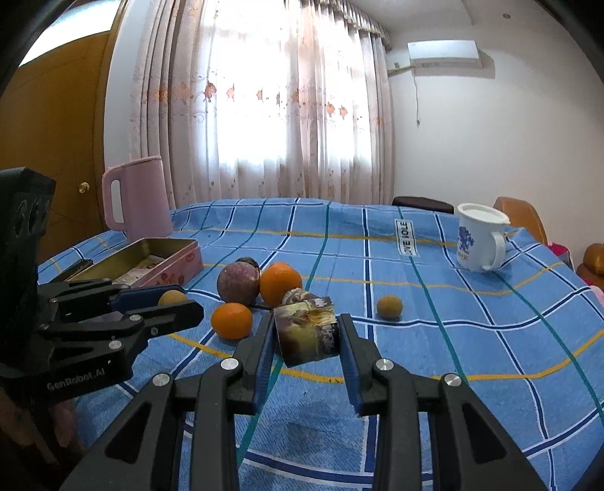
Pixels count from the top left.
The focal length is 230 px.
depth reading for the surface at column 433, row 317: 215 millimetres.
the white mug at column 478, row 238 or the surface at column 449, row 343 farther away: The white mug at column 478, row 238.
the cut brown chunk at column 307, row 332 → the white mug at column 478, row 238 length: 334 millimetres.
the cut brown chunk at column 307, row 332 vs the oranges at column 280, row 284 farther: The oranges.
the purple fruit at column 238, row 282 distance from viewpoint: 233 millimetres.
